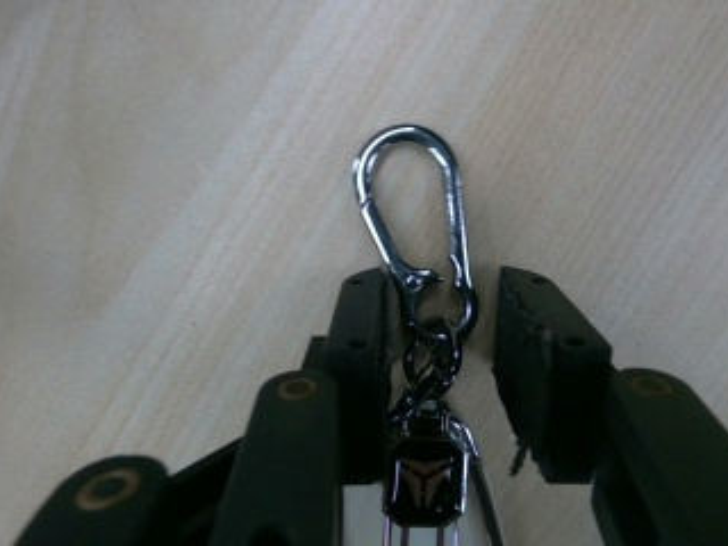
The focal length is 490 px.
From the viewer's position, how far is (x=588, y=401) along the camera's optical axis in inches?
2.68

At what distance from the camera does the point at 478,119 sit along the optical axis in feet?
0.338

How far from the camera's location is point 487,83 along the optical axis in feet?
0.334

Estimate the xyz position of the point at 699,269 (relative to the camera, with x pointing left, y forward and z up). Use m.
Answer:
(-0.075, 0.103, 0.001)

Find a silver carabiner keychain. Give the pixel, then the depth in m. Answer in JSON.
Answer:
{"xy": [412, 192], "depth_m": 0.106}

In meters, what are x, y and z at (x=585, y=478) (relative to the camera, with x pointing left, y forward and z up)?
(-0.033, 0.071, -0.031)

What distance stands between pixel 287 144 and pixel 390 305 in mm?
44

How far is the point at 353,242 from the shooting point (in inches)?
4.28

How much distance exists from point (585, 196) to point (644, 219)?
1.4 centimetres

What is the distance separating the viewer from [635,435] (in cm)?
5.7

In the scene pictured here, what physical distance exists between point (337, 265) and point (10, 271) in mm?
74

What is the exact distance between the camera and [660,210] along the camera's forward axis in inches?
4.03

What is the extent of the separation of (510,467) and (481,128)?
3.07 inches

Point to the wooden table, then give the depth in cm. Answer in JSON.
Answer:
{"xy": [153, 171], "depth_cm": 11.0}

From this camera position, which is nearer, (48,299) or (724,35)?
(724,35)

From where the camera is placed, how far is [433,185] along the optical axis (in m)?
0.105

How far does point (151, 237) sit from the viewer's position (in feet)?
0.369
